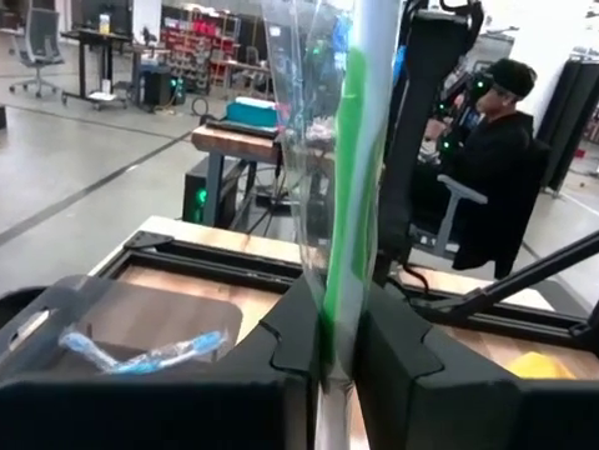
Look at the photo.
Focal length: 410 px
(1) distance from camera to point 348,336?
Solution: 0.083 meters
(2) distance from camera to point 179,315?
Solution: 0.453 meters
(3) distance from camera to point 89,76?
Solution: 5.758 meters
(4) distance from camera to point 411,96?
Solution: 0.529 meters
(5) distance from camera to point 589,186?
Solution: 4.976 meters
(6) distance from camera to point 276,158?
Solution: 1.674 meters
